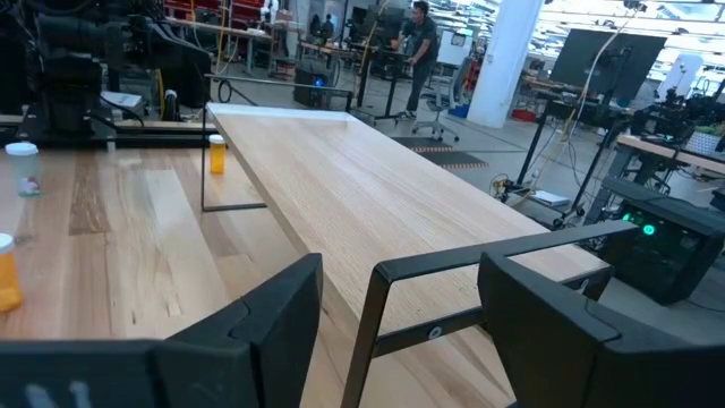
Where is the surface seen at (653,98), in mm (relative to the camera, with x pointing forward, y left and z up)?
(2953, -2350, 881)

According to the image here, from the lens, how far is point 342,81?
510.0 cm

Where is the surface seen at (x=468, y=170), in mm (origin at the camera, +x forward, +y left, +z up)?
(3940, -1092, 373)

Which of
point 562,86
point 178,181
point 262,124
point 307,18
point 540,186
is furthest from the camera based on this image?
point 307,18

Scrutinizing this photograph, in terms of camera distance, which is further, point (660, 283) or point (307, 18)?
point (307, 18)

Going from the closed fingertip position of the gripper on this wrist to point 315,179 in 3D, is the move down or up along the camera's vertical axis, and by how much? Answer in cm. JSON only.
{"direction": "up", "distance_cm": 3.9}

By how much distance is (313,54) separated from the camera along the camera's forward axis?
494.7 cm

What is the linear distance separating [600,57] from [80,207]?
3.321 metres

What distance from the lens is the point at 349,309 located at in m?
0.162

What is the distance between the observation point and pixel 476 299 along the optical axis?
18.4 centimetres

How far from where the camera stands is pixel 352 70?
498.0 centimetres

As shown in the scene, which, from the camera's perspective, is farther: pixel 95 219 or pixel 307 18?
pixel 307 18

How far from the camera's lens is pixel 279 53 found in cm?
505.7

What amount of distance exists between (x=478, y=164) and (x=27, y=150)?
4.183m

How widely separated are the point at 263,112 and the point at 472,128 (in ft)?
18.528

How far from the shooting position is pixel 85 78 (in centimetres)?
56.4

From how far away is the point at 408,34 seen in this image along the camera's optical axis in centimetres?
435.5

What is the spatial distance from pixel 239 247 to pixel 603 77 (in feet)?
10.435

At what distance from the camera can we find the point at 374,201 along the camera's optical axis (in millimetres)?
272

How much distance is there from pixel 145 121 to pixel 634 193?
277.3 centimetres

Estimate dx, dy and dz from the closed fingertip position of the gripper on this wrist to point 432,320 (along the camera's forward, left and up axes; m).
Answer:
(0.055, -0.019, -0.034)

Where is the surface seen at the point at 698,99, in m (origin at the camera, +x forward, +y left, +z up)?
(2.594, -2.392, 0.765)

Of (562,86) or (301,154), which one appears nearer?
(301,154)

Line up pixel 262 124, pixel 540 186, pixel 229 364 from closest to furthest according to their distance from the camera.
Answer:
1. pixel 229 364
2. pixel 262 124
3. pixel 540 186

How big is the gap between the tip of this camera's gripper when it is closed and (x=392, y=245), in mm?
109

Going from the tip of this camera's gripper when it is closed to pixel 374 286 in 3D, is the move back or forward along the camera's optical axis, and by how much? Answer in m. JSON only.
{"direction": "forward", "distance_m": 0.030}

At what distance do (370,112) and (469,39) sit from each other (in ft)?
5.522
